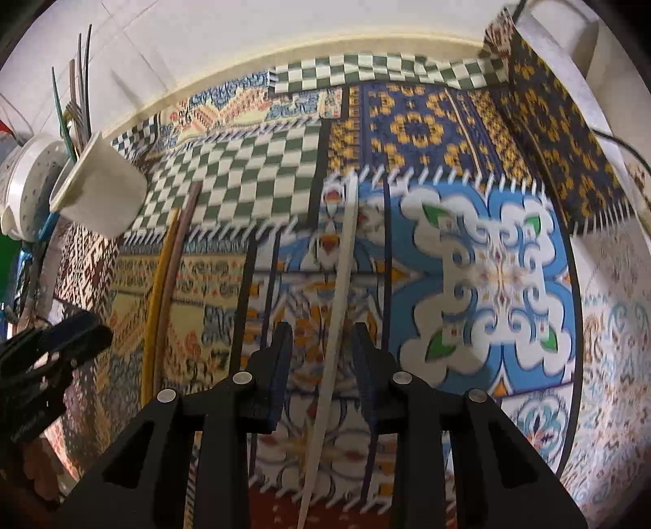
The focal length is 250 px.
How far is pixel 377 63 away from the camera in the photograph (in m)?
0.187

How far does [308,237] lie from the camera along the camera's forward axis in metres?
0.149

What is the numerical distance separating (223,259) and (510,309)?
181 mm

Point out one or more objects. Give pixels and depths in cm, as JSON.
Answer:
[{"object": "white chopstick", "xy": [344, 261], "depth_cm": 14.0}]

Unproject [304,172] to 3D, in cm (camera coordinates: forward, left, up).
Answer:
(16.8, 1.0, 6.8)

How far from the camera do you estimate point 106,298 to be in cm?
18.3

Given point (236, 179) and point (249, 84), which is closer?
point (236, 179)

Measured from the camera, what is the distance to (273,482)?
10.5 cm

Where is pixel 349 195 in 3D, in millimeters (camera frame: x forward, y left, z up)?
(152, -19, 46)

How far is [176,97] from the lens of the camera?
9.01 inches

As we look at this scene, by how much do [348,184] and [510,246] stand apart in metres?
0.111

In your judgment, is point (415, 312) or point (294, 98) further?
point (294, 98)

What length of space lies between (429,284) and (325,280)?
5.7 centimetres

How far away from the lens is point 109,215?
0.177 m

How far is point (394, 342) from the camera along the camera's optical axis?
0.120 meters

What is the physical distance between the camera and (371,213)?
14.5 centimetres

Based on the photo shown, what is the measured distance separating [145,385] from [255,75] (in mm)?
316

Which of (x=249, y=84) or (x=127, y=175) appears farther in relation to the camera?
(x=249, y=84)
